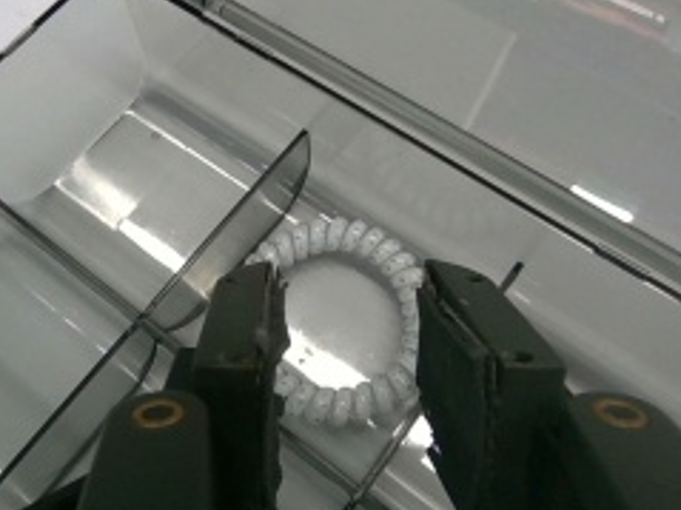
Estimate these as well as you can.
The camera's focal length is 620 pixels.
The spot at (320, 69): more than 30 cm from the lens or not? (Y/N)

N

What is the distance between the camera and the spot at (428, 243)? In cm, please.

Estimated at 16.3 cm.

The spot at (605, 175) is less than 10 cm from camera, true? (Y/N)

N

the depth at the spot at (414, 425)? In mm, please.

Depth: 145 mm.

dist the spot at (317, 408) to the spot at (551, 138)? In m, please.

Around 0.103 m.

